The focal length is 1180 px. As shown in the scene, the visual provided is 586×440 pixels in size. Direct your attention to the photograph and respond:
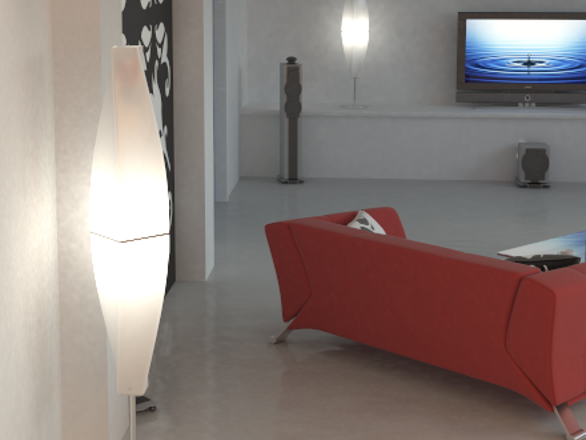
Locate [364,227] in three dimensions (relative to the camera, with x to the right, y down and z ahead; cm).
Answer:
(38, 4, 632)

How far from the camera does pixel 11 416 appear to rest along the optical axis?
434 cm

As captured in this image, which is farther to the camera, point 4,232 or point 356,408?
point 356,408

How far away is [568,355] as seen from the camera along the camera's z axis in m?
5.38

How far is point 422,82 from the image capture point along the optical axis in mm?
11686

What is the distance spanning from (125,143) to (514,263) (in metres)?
1.98

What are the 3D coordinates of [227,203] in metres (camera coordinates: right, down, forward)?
(-0.57, -0.15, 10.19)

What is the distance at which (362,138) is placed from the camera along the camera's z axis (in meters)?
11.3

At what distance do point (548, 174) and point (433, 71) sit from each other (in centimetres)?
161

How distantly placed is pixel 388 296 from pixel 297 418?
76cm

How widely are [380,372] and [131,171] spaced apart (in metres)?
2.24

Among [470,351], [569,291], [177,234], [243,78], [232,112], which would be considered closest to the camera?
[569,291]

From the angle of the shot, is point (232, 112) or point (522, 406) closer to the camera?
point (522, 406)

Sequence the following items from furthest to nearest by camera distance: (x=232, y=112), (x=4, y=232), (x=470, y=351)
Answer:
(x=232, y=112), (x=470, y=351), (x=4, y=232)

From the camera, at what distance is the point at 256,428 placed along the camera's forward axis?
5444 millimetres

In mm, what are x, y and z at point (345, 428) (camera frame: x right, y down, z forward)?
(236, 938, 5454)

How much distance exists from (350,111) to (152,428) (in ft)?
20.3

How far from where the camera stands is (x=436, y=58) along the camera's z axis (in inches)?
458

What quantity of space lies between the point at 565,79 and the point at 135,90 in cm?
767

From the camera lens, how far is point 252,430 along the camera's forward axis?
5432 millimetres

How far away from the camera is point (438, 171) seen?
11.3 m

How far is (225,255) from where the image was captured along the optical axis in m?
8.47

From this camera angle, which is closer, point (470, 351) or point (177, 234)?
point (470, 351)
